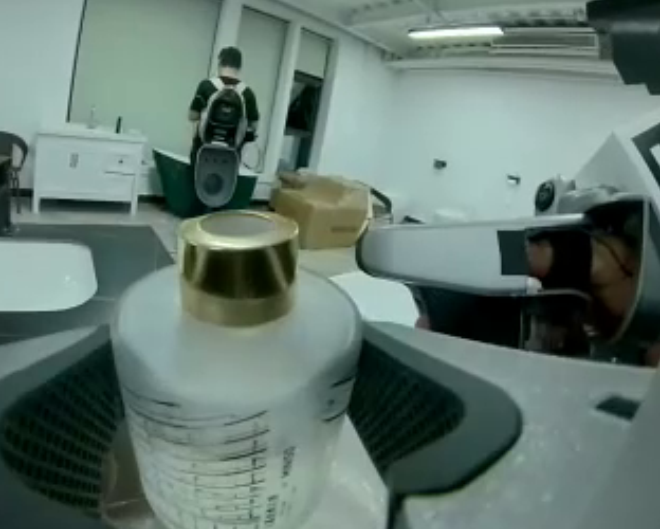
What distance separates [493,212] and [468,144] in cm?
104.2

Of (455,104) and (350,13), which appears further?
(455,104)

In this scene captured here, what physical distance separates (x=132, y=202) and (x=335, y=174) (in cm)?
313.6

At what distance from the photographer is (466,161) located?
15.232ft

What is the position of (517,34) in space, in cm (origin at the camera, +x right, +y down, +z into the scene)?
(238.7, -245.3, 305.7)

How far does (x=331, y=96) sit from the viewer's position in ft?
13.917

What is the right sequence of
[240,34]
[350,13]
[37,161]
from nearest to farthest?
[37,161]
[240,34]
[350,13]

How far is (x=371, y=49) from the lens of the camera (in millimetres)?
4421

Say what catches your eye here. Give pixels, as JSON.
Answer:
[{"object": "gold cap", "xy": [240, 276]}]

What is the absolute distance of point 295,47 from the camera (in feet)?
11.670

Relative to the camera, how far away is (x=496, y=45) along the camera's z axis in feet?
10.940

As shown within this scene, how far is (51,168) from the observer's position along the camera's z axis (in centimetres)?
198.0

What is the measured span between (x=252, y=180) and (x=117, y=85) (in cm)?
184.8

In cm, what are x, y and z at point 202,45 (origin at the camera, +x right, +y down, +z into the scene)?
(-138.2, -248.9, 286.8)

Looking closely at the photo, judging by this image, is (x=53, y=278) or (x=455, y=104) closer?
(x=53, y=278)

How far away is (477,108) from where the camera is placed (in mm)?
4344

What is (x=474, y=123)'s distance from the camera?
442.2 cm

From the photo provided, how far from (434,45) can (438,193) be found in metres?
2.342
